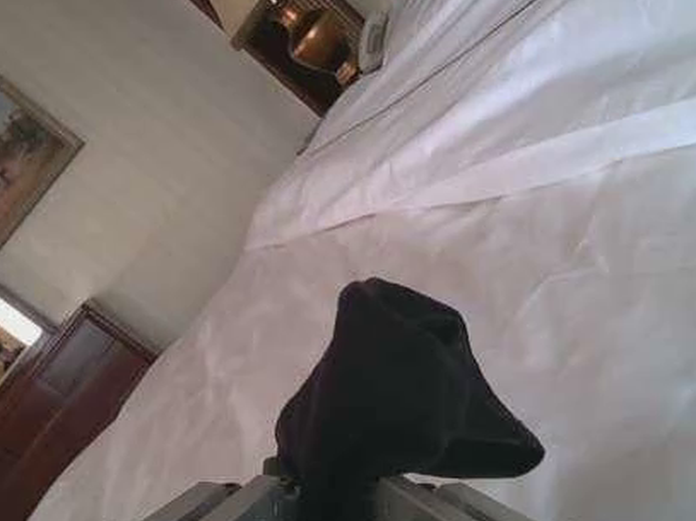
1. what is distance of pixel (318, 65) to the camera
Maybe 254.4 centimetres.
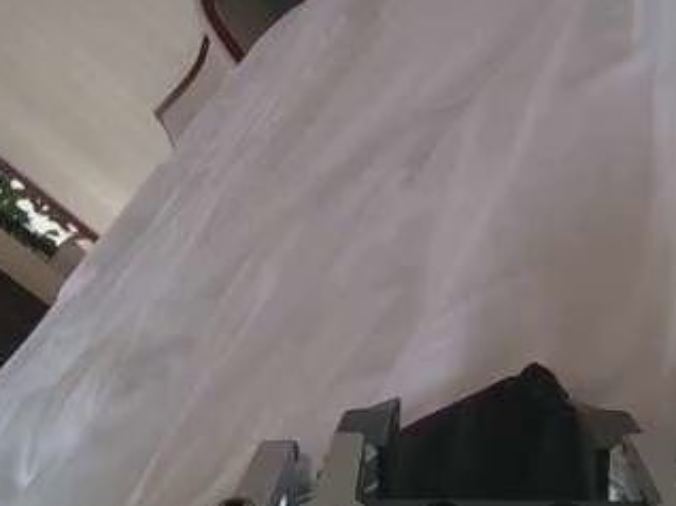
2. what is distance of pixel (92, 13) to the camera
Maybe 406.7 centimetres.
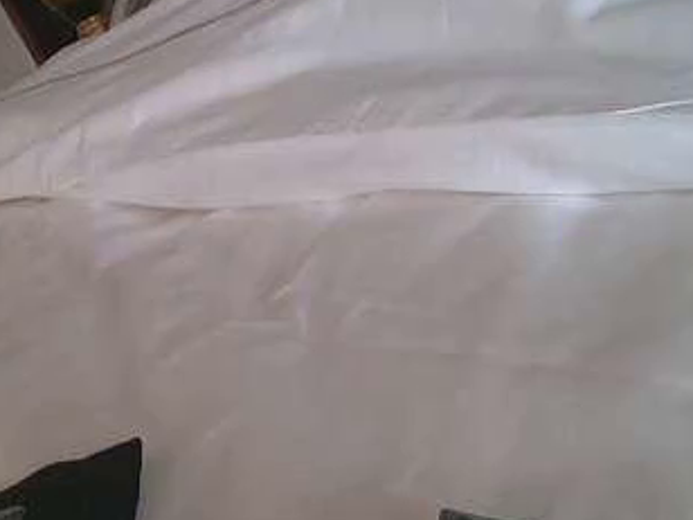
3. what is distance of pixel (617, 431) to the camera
Maybe 22.7 centimetres.
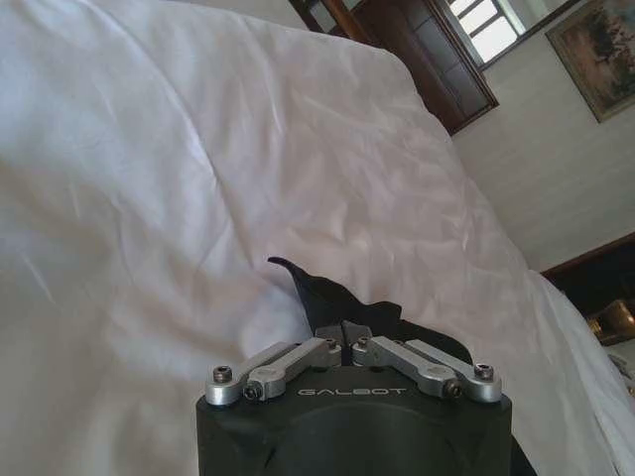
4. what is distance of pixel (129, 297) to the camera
Maybe 19.0 centimetres.
